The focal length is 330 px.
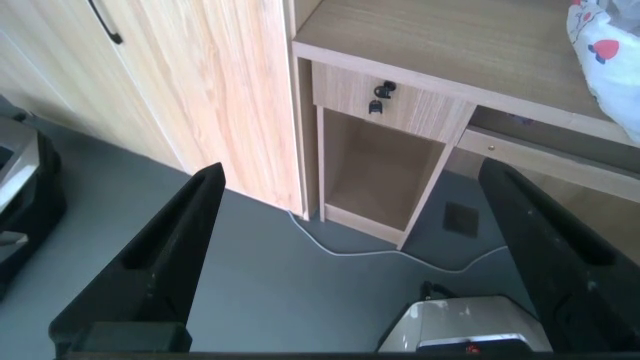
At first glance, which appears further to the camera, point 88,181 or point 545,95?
point 88,181

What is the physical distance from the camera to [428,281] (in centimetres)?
101.8

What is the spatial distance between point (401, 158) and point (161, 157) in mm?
796

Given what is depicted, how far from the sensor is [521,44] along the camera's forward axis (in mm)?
547

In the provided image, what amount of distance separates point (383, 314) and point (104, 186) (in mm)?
1062

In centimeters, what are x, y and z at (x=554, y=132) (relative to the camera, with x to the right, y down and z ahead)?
(40.6, -9.7, 56.2)

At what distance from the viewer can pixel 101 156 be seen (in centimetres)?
126.1

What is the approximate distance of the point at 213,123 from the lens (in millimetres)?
817

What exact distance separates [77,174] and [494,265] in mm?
1494

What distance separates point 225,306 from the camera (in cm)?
97.9

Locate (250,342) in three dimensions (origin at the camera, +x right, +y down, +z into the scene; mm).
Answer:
(-190, 432, 928)

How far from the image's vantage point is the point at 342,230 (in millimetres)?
1110

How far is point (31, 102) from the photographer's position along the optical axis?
1.13 meters

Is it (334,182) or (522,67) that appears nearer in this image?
(522,67)

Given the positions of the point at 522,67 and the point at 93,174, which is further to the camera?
the point at 93,174

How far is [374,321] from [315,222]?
0.36 meters

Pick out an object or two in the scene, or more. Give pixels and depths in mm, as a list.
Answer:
- keyed drawer (378,97): 562 mm

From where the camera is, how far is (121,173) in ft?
4.01
